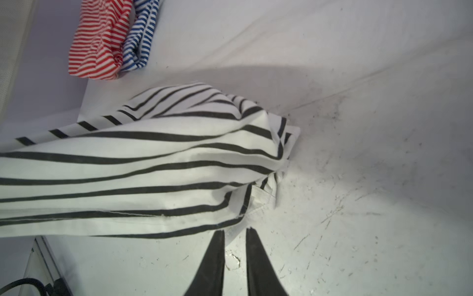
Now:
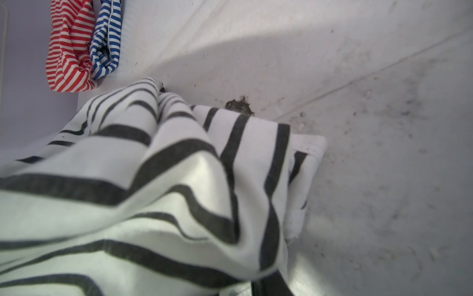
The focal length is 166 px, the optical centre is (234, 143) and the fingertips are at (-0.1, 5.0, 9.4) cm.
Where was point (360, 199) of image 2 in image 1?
[313, 156]
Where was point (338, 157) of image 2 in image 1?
[305, 137]
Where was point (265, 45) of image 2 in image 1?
[272, 75]
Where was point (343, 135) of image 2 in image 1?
[307, 126]
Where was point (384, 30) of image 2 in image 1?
[328, 80]
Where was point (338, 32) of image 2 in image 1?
[309, 76]
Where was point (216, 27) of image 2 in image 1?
[241, 57]
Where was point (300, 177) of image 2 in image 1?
[287, 144]
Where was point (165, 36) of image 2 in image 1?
[198, 54]
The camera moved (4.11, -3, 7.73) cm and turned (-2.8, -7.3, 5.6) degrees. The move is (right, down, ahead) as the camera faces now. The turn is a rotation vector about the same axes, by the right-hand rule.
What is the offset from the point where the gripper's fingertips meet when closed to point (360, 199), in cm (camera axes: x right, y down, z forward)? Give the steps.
In image 1: (313, 156)
Lens distortion: small
Without the rotation = (313, 156) rotated by (2.8, 7.3, -5.6) degrees = (341, 139)
Shift in y = 139 - 199 = -60 px
Pixels from centre = 139 - 143 = -4 px
Depth = (focal length * move down - pixels from centre * move ahead) / shift = (166 * (-3) - (-4) * 7.73) / (-60) = (-498 - (-30.92)) / (-60) = -467.08 / (-60) = 7.8 cm
Right of the camera = (x - centre x) * depth / focal length = (360 - 234) * 7.8 / 166 = 5.9 cm
Down from the camera = (y - centre y) * depth / focal length = (199 - 143) * 7.8 / 166 = 2.6 cm
From the fingertips = (right, down, depth) - fingertips = (5.9, 2.6, 7.8) - (-0.1, 5.0, 9.4) = (6.0, -2.4, -1.6) cm
Between the fingers? no
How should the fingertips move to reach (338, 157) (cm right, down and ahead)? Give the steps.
In image 1: (305, 137)
Lens distortion: small
Without the rotation = (305, 137) rotated by (2.8, 7.3, -5.6) degrees = (331, 120)
Shift in y = 120 - 157 = -37 px
Pixels from centre = 120 - 143 = -23 px
Depth = (focal length * move down - pixels from centre * move ahead) / shift = (166 * (-3) - (-23) * 7.73) / (-37) = (-498 - (-177.79)) / (-37) = -320.21 / (-37) = 8.7 cm
Right of the camera = (x - centre x) * depth / focal length = (338 - 234) * 8.7 / 166 = 5.5 cm
Down from the camera = (y - centre y) * depth / focal length = (157 - 143) * 8.7 / 166 = 0.7 cm
From the fingertips = (right, down, depth) - fingertips = (5.5, 0.7, 8.7) - (-0.1, 5.0, 9.4) = (5.6, -4.3, -0.7) cm
Between the fingers? no
